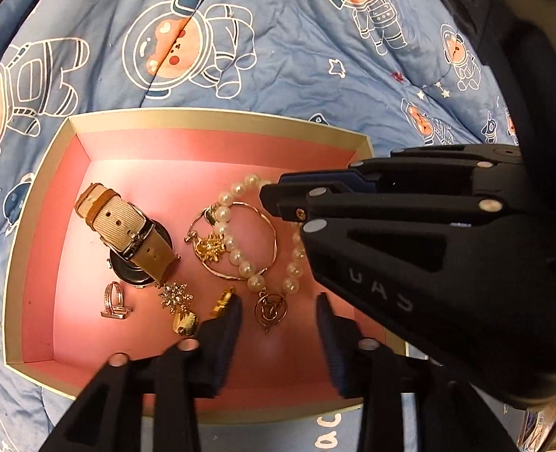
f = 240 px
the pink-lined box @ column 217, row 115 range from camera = 12.5 centimeters.
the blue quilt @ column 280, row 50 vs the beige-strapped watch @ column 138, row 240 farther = The blue quilt.
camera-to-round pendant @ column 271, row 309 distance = 13.3 centimeters.
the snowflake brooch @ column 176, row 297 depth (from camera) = 11.3 centimeters.
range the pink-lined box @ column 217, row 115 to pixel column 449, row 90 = 34.0 centimeters.
